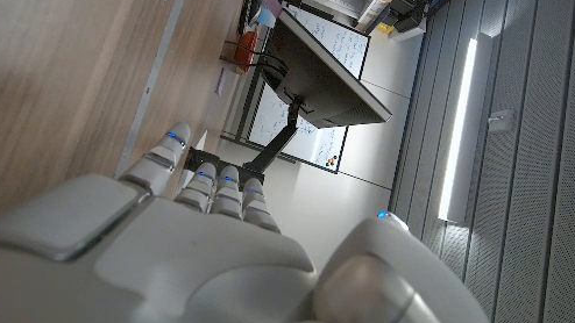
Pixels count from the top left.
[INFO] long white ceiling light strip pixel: (455,128)
